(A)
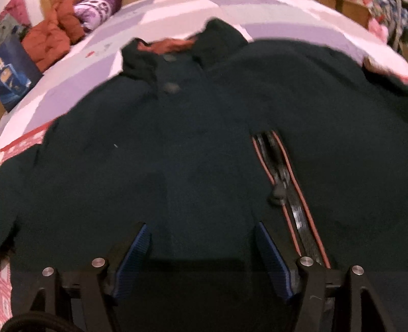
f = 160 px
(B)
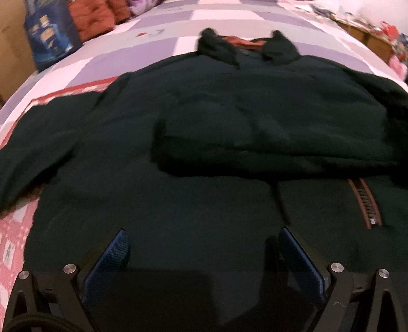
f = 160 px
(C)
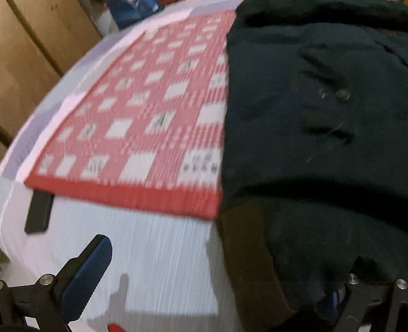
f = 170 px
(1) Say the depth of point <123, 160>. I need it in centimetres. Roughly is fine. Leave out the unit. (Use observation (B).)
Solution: 14
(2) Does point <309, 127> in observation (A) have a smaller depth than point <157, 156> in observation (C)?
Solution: yes
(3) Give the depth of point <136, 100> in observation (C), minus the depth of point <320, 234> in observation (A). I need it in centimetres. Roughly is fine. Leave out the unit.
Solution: 17
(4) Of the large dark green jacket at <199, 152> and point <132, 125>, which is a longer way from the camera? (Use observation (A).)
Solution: point <132, 125>
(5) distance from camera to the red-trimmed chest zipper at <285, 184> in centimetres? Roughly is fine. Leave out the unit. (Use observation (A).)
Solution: 11
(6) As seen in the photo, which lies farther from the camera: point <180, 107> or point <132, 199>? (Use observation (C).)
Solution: point <180, 107>
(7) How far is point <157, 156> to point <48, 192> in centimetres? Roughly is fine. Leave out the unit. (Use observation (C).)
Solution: 21
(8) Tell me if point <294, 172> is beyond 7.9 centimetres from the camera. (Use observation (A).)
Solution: yes
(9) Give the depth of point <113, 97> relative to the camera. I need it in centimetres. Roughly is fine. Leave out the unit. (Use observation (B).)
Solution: 19
